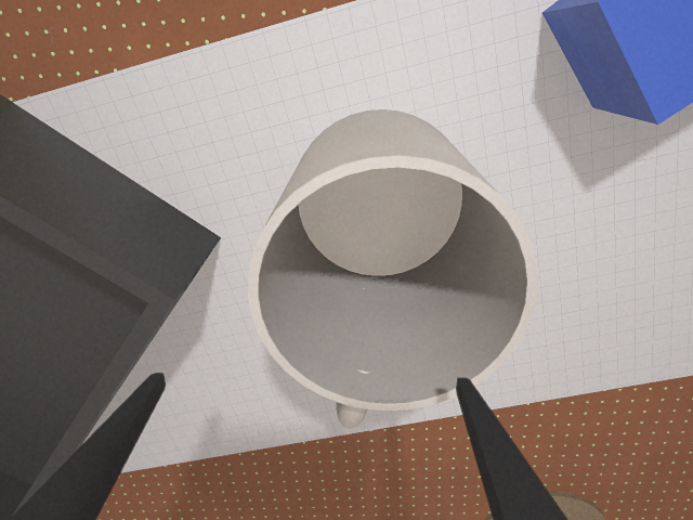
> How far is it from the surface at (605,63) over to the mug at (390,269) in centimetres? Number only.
12.3
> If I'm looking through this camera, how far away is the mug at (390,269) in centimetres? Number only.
23.3
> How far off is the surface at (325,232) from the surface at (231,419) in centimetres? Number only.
13.9
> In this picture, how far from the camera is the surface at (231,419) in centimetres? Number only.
28.3
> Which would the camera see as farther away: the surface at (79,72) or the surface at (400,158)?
surface at (79,72)
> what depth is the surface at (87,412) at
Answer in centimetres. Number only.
20.0
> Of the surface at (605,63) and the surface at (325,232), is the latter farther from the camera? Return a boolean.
true
